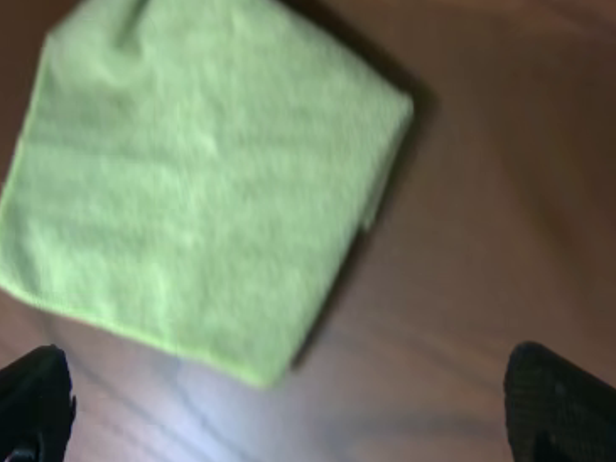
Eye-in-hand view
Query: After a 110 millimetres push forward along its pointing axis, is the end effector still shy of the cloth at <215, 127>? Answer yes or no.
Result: yes
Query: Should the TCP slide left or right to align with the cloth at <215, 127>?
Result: left
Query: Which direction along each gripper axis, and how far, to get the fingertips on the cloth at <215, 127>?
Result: left: 35 millimetres / down: 20 millimetres / forward: 203 millimetres
